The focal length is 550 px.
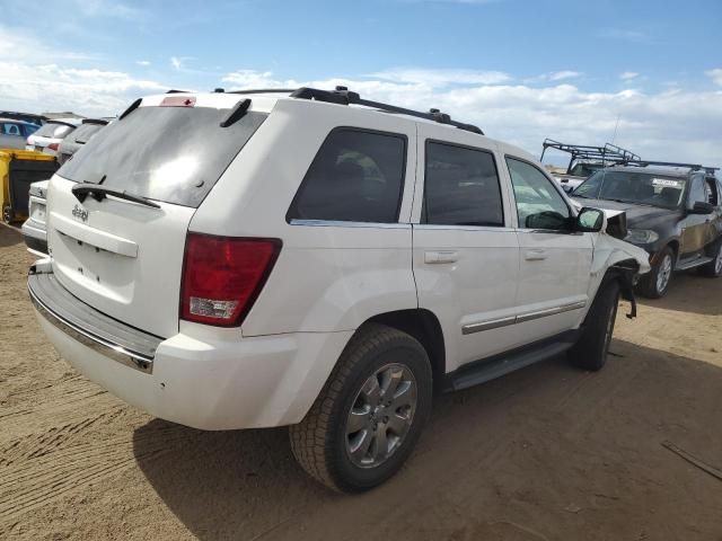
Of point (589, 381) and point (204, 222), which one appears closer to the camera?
point (204, 222)

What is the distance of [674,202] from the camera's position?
28.3ft

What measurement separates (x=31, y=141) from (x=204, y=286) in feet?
41.8

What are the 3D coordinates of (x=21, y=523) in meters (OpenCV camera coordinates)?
(-1.48, 1.10, 2.41)

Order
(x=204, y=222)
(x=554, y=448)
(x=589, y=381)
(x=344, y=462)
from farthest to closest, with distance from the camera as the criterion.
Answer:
(x=589, y=381)
(x=554, y=448)
(x=344, y=462)
(x=204, y=222)

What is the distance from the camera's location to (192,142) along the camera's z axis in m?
2.48

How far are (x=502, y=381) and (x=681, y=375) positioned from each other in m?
1.90

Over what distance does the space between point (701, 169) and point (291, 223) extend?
10.9m

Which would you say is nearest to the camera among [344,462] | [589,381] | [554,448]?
[344,462]

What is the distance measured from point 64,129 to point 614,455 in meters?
12.3

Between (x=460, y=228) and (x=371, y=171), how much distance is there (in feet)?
2.25

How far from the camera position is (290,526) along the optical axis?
2.56 metres

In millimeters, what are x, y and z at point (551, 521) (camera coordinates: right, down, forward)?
(951, 1256, 2764)

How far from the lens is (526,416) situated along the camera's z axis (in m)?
3.95

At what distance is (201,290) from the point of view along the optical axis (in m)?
2.17

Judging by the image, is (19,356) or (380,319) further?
(19,356)

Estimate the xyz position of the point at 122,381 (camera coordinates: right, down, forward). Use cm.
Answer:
(-101, 47, 234)

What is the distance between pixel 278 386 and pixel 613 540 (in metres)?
1.82

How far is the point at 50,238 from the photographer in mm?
3014

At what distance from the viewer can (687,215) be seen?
8586 millimetres

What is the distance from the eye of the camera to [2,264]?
6531 millimetres

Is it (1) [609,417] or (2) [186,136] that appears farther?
(1) [609,417]

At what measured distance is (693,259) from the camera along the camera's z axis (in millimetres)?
9406
